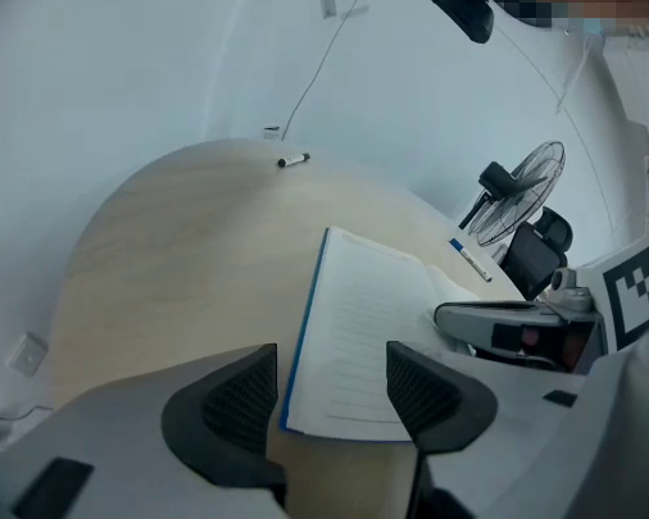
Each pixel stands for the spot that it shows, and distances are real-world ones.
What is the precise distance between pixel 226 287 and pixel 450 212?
1836 millimetres

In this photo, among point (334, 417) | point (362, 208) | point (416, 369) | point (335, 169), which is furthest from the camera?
point (335, 169)

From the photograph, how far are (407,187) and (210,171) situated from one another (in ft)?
4.874

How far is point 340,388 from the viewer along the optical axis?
108 millimetres

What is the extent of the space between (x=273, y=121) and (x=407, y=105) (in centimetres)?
88.7

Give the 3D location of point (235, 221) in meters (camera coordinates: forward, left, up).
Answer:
(0.187, 0.092, 0.039)

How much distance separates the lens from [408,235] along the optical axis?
349mm

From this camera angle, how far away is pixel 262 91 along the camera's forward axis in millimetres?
671

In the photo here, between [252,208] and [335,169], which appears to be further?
[335,169]

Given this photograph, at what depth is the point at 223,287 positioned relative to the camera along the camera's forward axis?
0.131m

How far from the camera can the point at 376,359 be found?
132 millimetres

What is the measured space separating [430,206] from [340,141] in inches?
33.68

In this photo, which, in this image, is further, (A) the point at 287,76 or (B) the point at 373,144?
(B) the point at 373,144

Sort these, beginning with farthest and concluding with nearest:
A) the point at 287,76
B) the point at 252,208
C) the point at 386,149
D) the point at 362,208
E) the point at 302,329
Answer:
the point at 386,149 → the point at 287,76 → the point at 362,208 → the point at 252,208 → the point at 302,329

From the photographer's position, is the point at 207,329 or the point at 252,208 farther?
the point at 252,208

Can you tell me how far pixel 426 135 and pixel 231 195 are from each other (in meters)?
1.475

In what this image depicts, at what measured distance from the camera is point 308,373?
110mm

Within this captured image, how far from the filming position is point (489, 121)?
95.8cm

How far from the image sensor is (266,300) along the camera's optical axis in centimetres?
13.8

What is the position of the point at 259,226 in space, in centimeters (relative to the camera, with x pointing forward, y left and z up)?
(19.7, 6.8, 3.5)

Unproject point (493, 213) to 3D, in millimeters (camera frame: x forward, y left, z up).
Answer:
(834, -920, 244)

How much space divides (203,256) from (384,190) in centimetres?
52.7

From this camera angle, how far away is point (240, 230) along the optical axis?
0.592 feet
